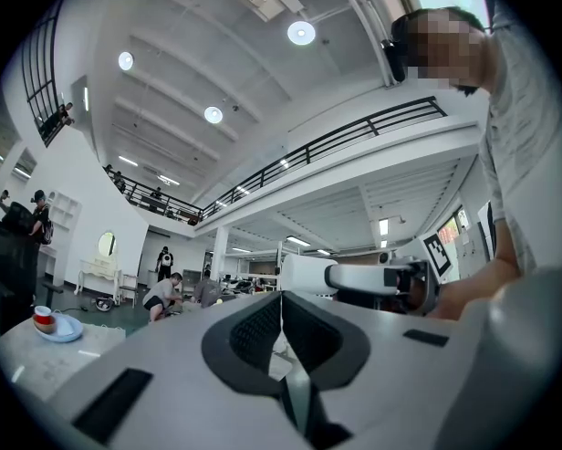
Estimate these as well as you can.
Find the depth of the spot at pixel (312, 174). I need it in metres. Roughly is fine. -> 2.13 m
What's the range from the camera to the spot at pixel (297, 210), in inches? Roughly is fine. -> 129 in
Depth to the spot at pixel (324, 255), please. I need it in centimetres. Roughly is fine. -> 665 cm
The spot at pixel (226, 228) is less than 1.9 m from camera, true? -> no
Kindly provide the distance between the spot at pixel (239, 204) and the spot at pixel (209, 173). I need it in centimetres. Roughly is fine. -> 497 cm
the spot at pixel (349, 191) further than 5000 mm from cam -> no
